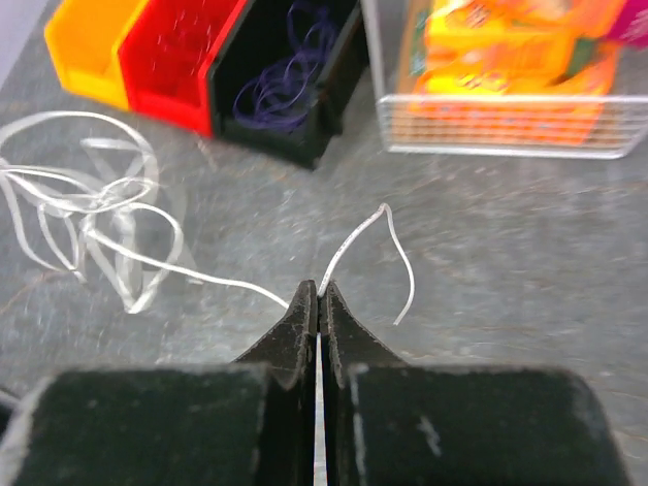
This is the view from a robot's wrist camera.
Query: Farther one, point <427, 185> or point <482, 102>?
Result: point <427, 185>
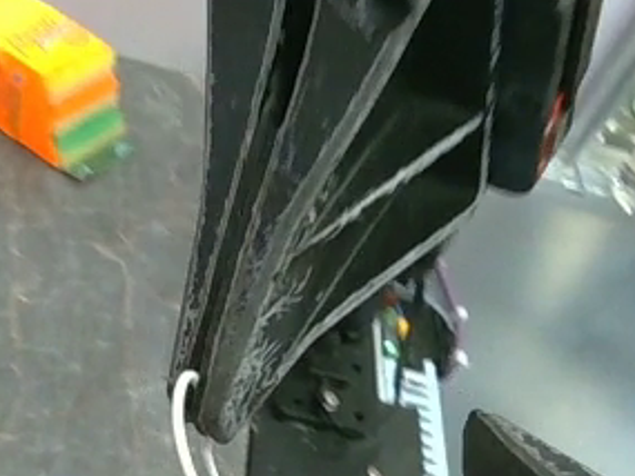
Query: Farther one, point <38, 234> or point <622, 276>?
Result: point <622, 276>
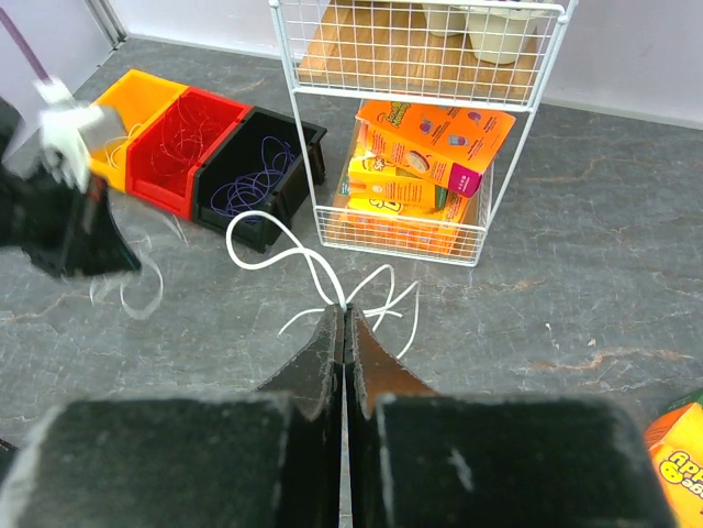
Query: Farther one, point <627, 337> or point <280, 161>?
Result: point <280, 161>
